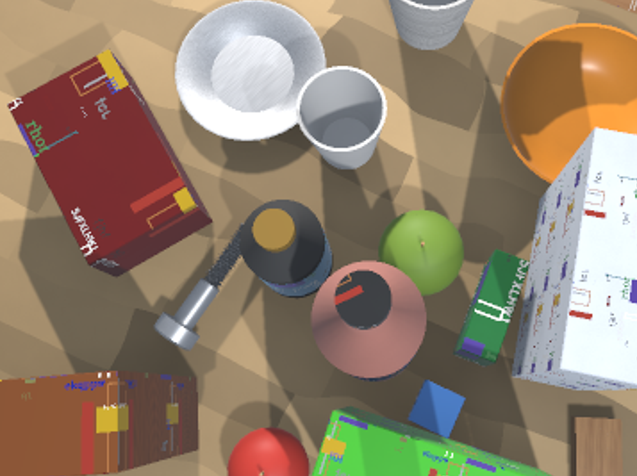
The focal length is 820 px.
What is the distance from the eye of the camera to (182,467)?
2.364ft

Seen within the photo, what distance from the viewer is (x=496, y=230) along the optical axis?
73.4cm

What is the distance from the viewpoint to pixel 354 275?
0.434m

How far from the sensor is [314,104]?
70.7 cm

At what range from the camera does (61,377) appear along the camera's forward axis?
524 millimetres

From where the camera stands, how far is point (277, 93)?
772mm

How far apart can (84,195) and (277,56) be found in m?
0.223

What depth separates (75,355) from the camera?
74.6 centimetres

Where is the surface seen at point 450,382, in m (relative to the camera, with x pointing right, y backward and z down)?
(0.114, -0.714, 0.125)

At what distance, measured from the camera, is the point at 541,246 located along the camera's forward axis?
672 mm

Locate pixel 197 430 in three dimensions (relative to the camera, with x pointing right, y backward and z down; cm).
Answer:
(-10.2, -71.9, 16.3)

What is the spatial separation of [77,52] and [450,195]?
15.18 inches

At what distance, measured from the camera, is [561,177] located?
635 mm

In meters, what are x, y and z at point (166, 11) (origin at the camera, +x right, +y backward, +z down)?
(-0.149, -0.802, -0.222)
